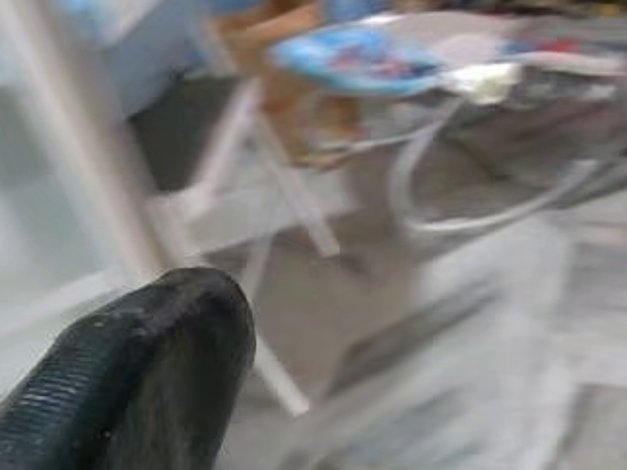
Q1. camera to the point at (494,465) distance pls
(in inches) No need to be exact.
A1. 40in

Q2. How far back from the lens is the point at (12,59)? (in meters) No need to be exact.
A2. 0.76m

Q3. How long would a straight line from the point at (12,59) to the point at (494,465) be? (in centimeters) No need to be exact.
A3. 73cm

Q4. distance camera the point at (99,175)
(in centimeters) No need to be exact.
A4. 84cm

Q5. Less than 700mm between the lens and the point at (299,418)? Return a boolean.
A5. False

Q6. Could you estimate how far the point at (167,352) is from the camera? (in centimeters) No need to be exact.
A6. 8cm

